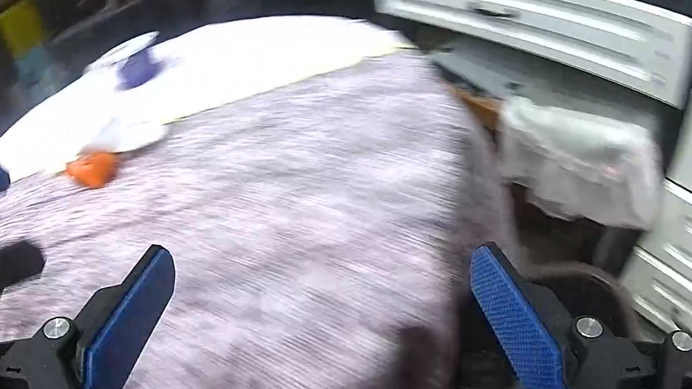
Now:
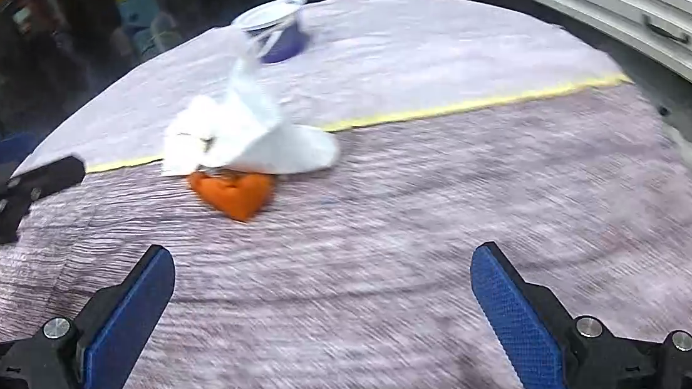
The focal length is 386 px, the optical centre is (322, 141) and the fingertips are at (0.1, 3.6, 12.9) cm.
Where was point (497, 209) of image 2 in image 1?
[268, 147]
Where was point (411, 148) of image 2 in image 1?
[216, 122]
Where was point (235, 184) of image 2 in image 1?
[89, 162]
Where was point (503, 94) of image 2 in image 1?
[297, 76]
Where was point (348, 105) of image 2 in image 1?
[179, 105]
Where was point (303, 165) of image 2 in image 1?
[138, 143]
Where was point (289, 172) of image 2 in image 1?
[127, 150]
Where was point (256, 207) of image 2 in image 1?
[105, 177]
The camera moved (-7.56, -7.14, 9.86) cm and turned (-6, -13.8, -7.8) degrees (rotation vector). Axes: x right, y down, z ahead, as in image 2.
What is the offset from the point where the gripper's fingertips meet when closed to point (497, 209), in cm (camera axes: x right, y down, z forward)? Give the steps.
Match in image 1: (268, 147)
Lens distortion: too large to triangulate
Estimated depth ≈ 21.7 cm
Right of the camera ≈ 10.8 cm
Down from the camera ≈ 4.2 cm
From the fingertips = (right, down, depth) - fingertips = (10.8, 4.2, 21.7) - (0.1, 3.6, 12.9) = (10.7, 0.6, 8.8) cm
Between the fingers? no
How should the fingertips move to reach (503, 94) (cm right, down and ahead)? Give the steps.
Match in image 1: (297, 76)
Lens distortion: too large to triangulate
Estimated depth ≈ 30.8 cm
Right of the camera ≈ 15.8 cm
Down from the camera ≈ -4.1 cm
From the fingertips = (right, down, depth) - fingertips = (15.8, -4.1, 30.8) - (0.1, 3.6, 12.9) = (15.7, -7.7, 17.9) cm
Between the fingers? no
